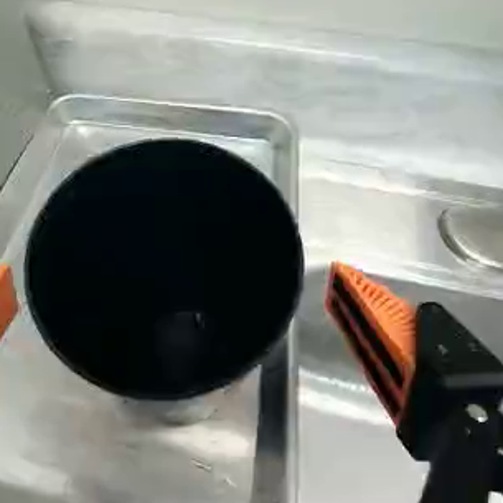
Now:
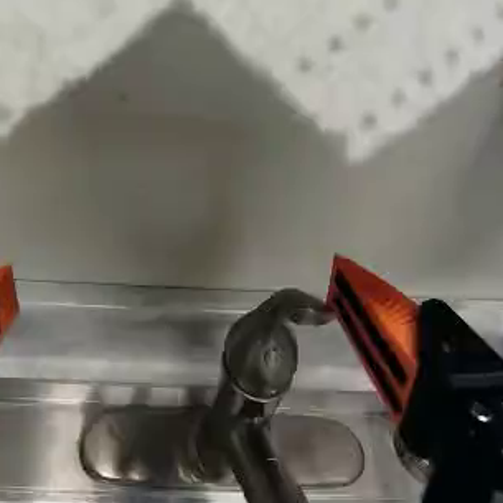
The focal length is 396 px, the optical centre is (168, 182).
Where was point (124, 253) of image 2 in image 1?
out of view
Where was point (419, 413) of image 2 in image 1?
on the gripper
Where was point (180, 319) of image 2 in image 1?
out of view
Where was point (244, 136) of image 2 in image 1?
out of view
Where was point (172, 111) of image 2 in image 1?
out of view
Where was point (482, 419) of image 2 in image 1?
on the gripper
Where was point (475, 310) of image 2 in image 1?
out of view
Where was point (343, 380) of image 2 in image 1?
out of view
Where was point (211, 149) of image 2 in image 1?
out of view
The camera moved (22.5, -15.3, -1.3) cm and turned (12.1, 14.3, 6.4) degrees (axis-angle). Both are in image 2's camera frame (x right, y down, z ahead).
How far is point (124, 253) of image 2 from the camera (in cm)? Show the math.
Match in image 1: out of view, so can't triangulate
Depth by eye ≈ 35.7 cm
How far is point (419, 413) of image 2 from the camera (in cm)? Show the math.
Match in image 1: it moves with the camera, so can't triangulate
Depth by eye ≈ 11.5 cm
